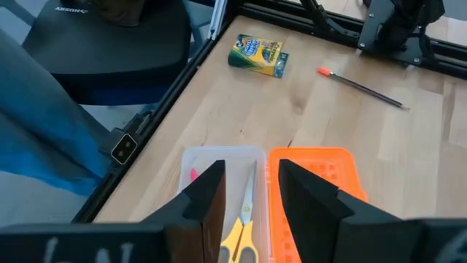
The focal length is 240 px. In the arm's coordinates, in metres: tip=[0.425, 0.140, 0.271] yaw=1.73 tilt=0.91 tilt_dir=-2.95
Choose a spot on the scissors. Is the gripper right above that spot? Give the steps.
Scissors: pixel (237, 247)
Going straight down, the gripper lands at: (244, 244)
Offset right in the image ≈ -0.011 m
Offset up in the image ≈ -0.004 m
Image right, in the arm's axes = (cos(yaw), sin(yaw)) = (cos(1.73), sin(1.73)) = (-0.159, 0.987)
Image up, in the arm's axes = (-sin(yaw), cos(yaw)) = (-0.987, -0.159)
Move = offset right × image right + offset up × image up = -0.011 × (-0.159, 0.987) + (-0.004) × (-0.987, -0.159) = (0.006, -0.010) m
New position = tip + move = (0.425, 0.140) + (0.006, -0.010) = (0.431, 0.130) m
Distance to move = √(0.006² + (-0.010)²) = 0.012 m
Lined up (within 0.02 m)? 0.012 < 0.02, so yes
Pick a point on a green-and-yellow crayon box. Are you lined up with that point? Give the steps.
Green-and-yellow crayon box: pixel (257, 55)
Going straight down, the gripper lands at: (244, 244)
Offset right in the image ≈ 0.032 m
Offset up in the image ≈ 0.341 m
Image right, in the arm's axes = (cos(yaw), sin(yaw)) = (cos(1.73), sin(1.73)) = (-0.159, 0.987)
Image up, in the arm's axes = (-sin(yaw), cos(yaw)) = (-0.987, -0.159)
Move = offset right × image right + offset up × image up = 0.032 × (-0.159, 0.987) + 0.341 × (-0.987, -0.159) = (-0.342, -0.023) m
New position = tip + move = (0.425, 0.140) + (-0.342, -0.023) = (0.083, 0.117) m
Distance to move = √((-0.342)² + (-0.023)²) = 0.343 m
Lined up (within 0.02 m)? 0.343 ≥ 0.02, so no
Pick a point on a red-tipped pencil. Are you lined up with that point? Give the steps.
Red-tipped pencil: pixel (323, 70)
Going straight down, the gripper lands at: (244, 244)
Offset right in the image ≈ 0.171 m
Offset up in the image ≈ 0.327 m
Image right, in the arm's axes = (cos(yaw), sin(yaw)) = (cos(1.73), sin(1.73)) = (-0.159, 0.987)
Image up, in the arm's axes = (-sin(yaw), cos(yaw)) = (-0.987, -0.159)
Move = offset right × image right + offset up × image up = 0.171 × (-0.159, 0.987) + 0.327 × (-0.987, -0.159) = (-0.350, 0.117) m
New position = tip + move = (0.425, 0.140) + (-0.350, 0.117) = (0.075, 0.257) m
Distance to move = √((-0.350)² + 0.117²) = 0.369 m
Lined up (within 0.02 m)? 0.369 ≥ 0.02, so no
